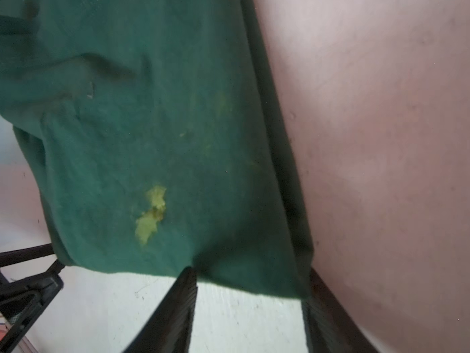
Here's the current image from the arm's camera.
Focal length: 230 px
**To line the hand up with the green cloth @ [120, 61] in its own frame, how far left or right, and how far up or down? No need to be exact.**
Left by 6 cm / up by 7 cm

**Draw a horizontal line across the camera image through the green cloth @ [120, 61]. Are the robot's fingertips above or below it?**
Below

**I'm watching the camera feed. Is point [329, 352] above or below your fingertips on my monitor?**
Below

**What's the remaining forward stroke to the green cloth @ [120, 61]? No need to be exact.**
5 cm

